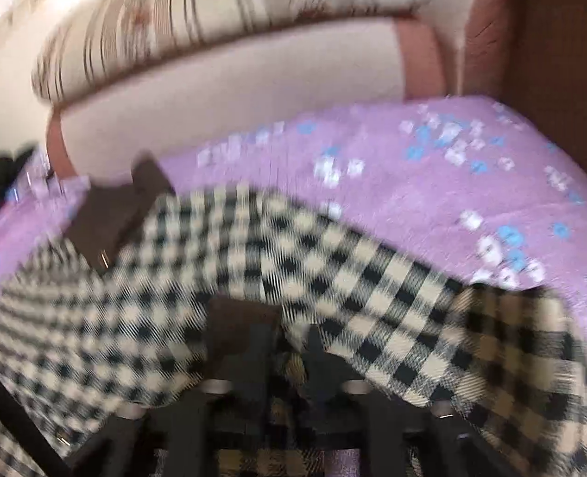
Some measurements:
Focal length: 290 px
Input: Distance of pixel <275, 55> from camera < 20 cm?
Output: No.
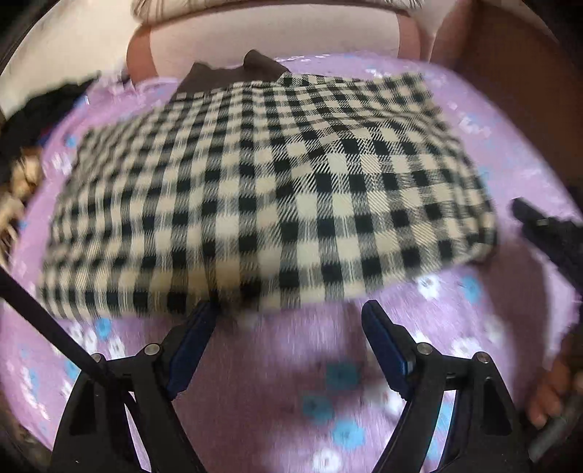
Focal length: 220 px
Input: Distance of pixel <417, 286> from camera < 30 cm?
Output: Yes.
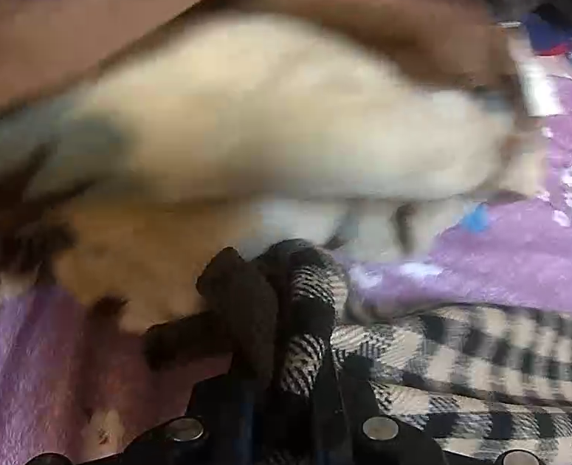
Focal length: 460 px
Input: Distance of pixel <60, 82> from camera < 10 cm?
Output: Yes.
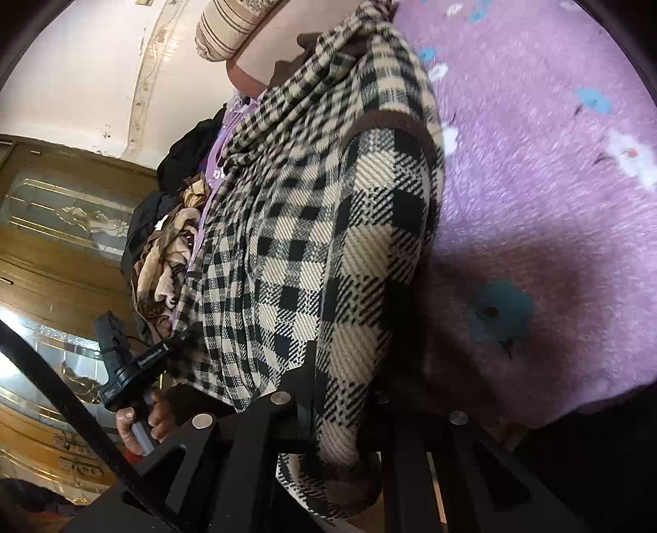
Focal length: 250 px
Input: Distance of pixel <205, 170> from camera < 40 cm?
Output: No.
